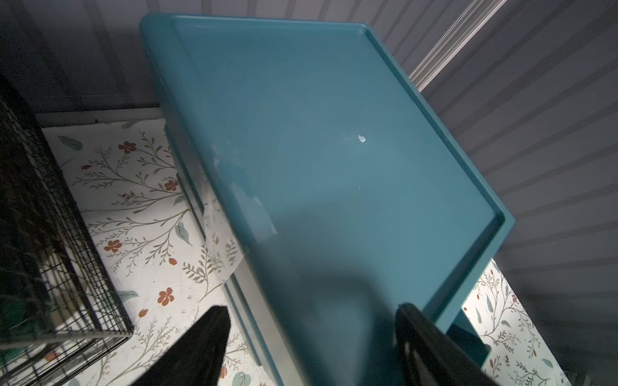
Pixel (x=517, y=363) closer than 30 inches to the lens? yep
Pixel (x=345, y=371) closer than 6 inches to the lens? yep
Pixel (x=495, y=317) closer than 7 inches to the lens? nope
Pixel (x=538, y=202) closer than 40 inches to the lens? yep
